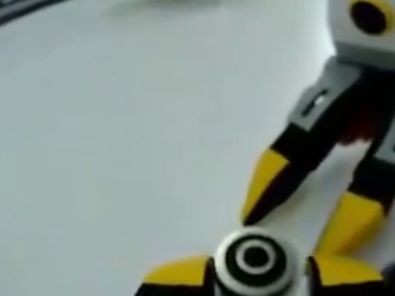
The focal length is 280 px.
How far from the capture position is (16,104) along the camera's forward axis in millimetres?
305

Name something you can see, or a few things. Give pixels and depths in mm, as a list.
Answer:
- metal wheel (255,265): 129 mm

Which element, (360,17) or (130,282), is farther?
(130,282)

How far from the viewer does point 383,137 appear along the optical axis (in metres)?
0.125

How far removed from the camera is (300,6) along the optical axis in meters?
0.666

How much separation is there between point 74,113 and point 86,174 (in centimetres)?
10.0

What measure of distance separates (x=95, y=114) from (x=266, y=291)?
0.230 metres

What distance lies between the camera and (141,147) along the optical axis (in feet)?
0.763

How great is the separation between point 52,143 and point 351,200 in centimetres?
24.7

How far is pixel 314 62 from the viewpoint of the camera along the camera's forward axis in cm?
35.3

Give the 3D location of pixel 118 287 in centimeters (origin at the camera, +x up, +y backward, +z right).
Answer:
(-7.8, -14.1, -4.8)

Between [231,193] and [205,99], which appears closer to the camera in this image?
[231,193]

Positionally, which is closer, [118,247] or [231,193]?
[118,247]

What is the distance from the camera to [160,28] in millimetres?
497

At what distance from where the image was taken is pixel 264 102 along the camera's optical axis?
0.910 feet

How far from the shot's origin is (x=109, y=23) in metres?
0.562

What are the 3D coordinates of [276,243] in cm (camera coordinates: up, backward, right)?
(-5.0, -13.6, 3.9)

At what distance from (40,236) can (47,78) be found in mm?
266
